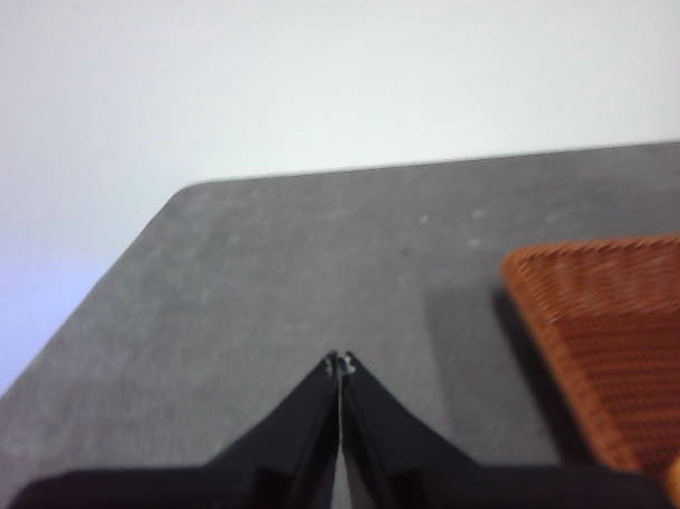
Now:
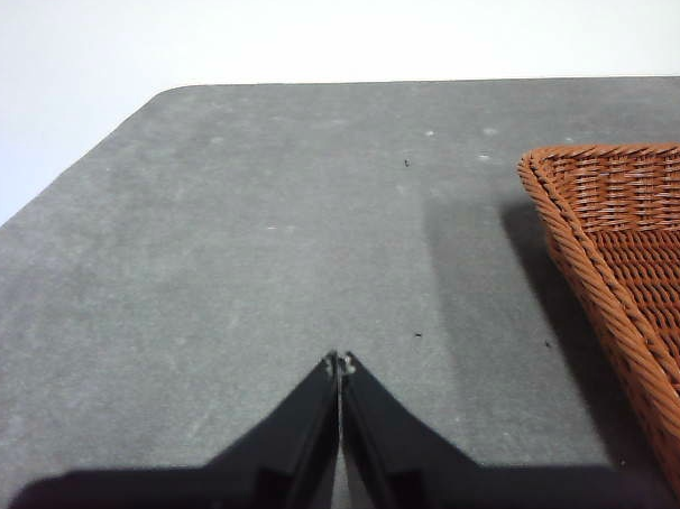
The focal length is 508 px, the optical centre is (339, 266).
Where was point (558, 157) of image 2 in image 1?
[536, 256]
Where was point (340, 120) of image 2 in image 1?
[343, 210]
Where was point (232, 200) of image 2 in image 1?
[252, 300]
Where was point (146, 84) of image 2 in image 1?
[165, 183]
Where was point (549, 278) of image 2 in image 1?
[537, 365]
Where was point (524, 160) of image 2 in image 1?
[506, 260]
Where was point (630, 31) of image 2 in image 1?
[601, 108]
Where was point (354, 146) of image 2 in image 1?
[356, 237]
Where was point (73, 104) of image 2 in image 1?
[99, 205]
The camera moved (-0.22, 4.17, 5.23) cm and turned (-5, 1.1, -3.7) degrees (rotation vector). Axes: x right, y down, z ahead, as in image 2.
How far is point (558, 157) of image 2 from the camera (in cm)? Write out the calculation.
In image 1: (536, 256)
Lens distortion: small
Corrected for the turn = (536, 256) rotated by (5, -1.1, 3.7) degrees = (527, 224)
Parallax in y = 224 - 157 = 67 px
Pixels from centre = 224 - 266 = -42 px
Depth = (focal length * move down - pixels from centre * move ahead) / parallax = (508 * 4.17 - (-42) * 5.23) / 67 = (2118.36 - (-219.66)) / 67 = 2338.02 / 67 = 34.9 cm
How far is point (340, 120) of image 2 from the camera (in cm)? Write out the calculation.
In image 1: (343, 210)
Lens distortion: small
Corrected for the turn = (343, 210) rotated by (5, -1.1, 3.7) degrees = (338, 165)
Parallax in y = 165 - 120 = 45 px
Pixels from centre = 165 - 266 = -101 px
Depth = (focal length * move down - pixels from centre * move ahead) / parallax = (508 * 4.17 - (-101) * 5.23) / 45 = (2118.36 - (-528.23)) / 45 = 2646.59 / 45 = 58.8 cm
